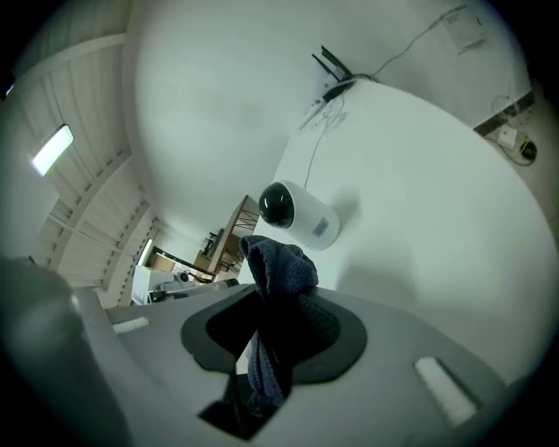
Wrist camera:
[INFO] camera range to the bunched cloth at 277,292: 3.4 inches.
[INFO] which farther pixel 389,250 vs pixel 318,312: Pixel 389,250.
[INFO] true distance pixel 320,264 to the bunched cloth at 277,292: 4.1 inches.
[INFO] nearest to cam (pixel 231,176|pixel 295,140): Pixel 295,140.
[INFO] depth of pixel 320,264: 6.8 inches.
